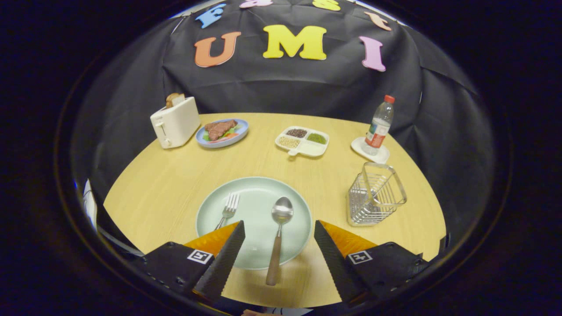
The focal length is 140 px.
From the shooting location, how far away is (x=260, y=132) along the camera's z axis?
1.658 feet

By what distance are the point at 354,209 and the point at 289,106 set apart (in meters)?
0.716

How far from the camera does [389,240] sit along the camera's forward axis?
0.176 meters

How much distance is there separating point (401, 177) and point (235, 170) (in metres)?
0.494

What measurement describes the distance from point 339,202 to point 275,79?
740 mm

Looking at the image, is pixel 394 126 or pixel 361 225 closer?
pixel 361 225

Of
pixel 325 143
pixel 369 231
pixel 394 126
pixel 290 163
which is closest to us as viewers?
pixel 369 231

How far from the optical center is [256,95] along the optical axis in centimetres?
71.2

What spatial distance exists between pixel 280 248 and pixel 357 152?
40.1 centimetres

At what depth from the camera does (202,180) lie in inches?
11.77

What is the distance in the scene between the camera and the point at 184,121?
37.5 cm

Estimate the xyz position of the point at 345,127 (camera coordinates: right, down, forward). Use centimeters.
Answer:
(28.3, -17.9, 59.9)

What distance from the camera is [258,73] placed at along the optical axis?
621mm

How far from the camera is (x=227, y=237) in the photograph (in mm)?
98

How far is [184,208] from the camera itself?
0.740 feet

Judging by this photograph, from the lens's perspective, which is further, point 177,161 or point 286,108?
point 286,108

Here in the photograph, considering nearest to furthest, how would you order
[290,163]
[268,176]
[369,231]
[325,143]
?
1. [369,231]
2. [268,176]
3. [290,163]
4. [325,143]

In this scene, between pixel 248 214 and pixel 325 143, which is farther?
pixel 325 143

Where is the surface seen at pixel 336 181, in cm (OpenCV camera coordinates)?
(12.3, 5.6, 31.9)

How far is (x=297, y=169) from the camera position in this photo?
35.0 cm

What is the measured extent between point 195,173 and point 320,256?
0.352 meters

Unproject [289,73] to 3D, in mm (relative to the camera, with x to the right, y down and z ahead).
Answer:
(25, -547, 623)

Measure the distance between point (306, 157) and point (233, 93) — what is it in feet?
2.105
